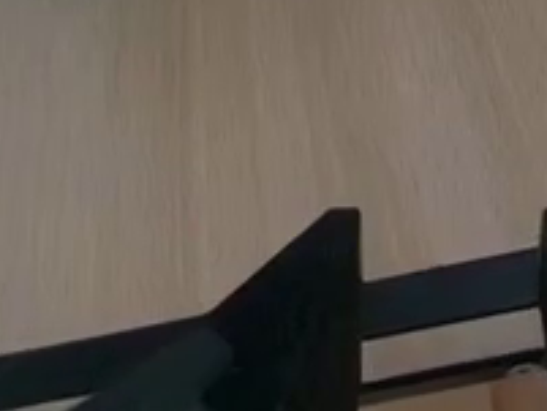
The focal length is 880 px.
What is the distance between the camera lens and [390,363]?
0.163 m

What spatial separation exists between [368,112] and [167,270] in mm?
60

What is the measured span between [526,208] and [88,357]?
0.313 ft

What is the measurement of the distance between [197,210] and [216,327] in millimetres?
138

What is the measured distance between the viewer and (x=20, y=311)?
21.4 centimetres

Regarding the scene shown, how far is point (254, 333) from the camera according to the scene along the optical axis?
0.075 metres

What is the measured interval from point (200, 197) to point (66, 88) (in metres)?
0.056

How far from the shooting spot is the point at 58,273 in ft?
0.709

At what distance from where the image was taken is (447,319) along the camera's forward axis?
0.158 metres

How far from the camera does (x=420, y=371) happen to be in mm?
163

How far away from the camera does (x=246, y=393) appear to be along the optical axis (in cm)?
6.6

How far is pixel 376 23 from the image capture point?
8.88 inches

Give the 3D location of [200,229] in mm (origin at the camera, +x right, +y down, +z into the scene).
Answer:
(-16, 5, 212)

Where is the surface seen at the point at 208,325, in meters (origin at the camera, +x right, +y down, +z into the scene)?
(-0.005, 0.010, 0.077)

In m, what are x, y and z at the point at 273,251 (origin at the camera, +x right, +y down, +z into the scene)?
(0.001, 0.010, 0.203)

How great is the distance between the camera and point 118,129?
0.233 metres

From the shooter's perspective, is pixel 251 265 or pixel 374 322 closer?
pixel 374 322

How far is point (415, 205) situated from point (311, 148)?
1.20 inches
